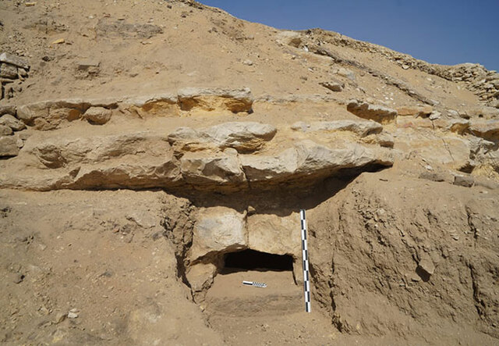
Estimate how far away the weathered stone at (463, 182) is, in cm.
460.9
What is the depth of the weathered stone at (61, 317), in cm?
293.2
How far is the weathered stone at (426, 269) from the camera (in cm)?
386.9
